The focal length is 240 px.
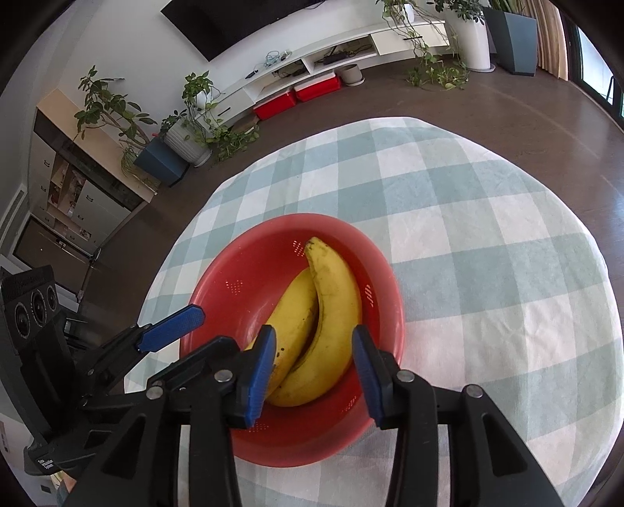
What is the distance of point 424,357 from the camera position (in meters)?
0.154

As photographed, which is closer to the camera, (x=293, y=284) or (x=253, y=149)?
(x=293, y=284)

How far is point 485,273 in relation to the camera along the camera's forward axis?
0.509 ft

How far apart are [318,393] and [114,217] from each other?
13.304 feet

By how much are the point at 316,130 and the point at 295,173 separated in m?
1.186

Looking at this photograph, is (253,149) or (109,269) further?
(109,269)

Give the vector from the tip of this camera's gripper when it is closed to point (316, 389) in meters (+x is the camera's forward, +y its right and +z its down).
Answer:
(0.029, 0.002, 0.049)

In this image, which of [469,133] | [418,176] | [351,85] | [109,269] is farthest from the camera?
[109,269]

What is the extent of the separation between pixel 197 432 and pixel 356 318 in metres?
0.128

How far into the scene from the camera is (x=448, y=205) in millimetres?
195

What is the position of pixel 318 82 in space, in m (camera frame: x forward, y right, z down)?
(1.377, 0.045, -1.408)

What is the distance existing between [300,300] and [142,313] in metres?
0.377

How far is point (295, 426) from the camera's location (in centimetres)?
14.7

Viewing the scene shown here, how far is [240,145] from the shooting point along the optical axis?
64.74 inches

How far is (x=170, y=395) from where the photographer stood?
0.067m

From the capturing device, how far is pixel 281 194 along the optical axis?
31.3 centimetres

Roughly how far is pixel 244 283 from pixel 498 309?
22.9 cm

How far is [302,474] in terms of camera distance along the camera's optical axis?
0.482 ft

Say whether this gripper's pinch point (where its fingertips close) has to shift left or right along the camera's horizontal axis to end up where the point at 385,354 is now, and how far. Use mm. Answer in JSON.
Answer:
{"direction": "right", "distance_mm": 29}

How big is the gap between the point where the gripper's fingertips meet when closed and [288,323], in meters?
0.046

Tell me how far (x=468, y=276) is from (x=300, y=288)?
0.138 meters

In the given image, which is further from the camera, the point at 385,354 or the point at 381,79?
the point at 381,79

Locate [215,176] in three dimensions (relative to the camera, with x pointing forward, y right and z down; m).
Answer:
(1.641, -0.750, -0.732)

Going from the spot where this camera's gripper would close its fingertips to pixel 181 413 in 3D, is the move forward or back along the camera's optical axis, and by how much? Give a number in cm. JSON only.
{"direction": "back", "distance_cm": 6.8}

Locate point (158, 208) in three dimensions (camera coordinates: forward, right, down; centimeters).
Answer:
(210.7, -164.1, -66.8)

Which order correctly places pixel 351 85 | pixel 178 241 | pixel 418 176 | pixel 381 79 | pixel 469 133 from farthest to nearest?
1. pixel 351 85
2. pixel 381 79
3. pixel 469 133
4. pixel 178 241
5. pixel 418 176

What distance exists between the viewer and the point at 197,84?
1304 millimetres
